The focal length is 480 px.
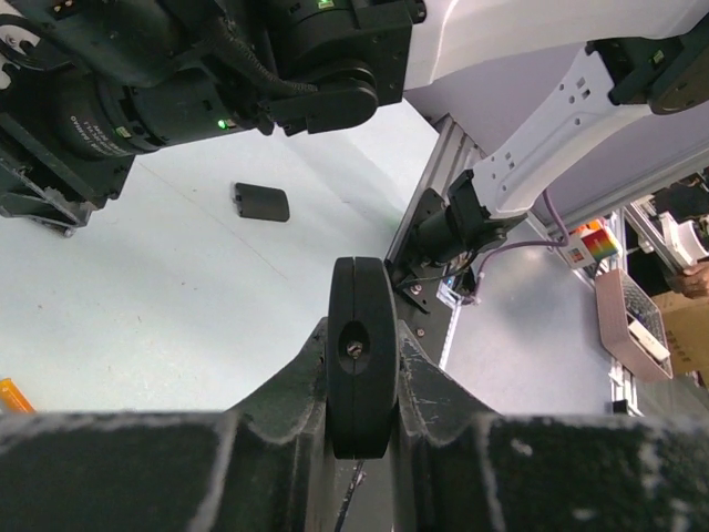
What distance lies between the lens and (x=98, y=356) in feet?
1.17

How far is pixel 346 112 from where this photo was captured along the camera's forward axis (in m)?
0.24

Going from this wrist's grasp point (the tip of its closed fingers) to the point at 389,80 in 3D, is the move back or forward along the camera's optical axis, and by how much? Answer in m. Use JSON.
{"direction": "forward", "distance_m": 0.096}

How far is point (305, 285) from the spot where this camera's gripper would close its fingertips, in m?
0.36

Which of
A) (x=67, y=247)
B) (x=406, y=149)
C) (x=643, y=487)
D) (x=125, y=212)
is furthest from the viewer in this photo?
(x=406, y=149)

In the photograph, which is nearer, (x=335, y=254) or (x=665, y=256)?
(x=335, y=254)

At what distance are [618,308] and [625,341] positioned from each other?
64 mm

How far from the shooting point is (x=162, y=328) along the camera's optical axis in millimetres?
393

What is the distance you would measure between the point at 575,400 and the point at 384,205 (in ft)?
1.41

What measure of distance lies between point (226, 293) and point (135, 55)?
269 millimetres

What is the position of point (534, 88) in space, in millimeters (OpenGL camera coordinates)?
(288, 284, -749)

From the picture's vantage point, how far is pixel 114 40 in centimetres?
18.8

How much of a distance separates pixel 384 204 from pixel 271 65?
0.41 m

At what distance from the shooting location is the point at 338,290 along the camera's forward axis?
0.306 ft

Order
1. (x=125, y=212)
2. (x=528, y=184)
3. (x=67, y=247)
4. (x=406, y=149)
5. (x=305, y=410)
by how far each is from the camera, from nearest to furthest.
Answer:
(x=305, y=410), (x=67, y=247), (x=125, y=212), (x=528, y=184), (x=406, y=149)

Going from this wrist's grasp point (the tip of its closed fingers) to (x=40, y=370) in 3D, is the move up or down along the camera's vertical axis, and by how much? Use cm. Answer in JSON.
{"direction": "down", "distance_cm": 5.3}

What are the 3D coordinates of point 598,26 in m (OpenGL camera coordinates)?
(0.136, 0.134, -0.258)

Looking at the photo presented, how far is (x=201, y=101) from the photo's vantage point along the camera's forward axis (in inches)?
9.39

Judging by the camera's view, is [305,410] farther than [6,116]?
No

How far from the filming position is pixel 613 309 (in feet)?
2.83

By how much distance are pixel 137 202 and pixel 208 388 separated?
6.85 inches

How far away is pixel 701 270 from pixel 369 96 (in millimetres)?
1406

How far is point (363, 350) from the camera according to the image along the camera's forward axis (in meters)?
0.09

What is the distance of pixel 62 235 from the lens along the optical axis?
376 millimetres

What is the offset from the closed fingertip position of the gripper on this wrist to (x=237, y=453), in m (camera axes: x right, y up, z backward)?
(-0.012, 0.006, 0.116)

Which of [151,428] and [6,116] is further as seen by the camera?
[6,116]

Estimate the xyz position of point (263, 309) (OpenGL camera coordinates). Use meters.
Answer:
(-0.087, -0.042, -0.458)
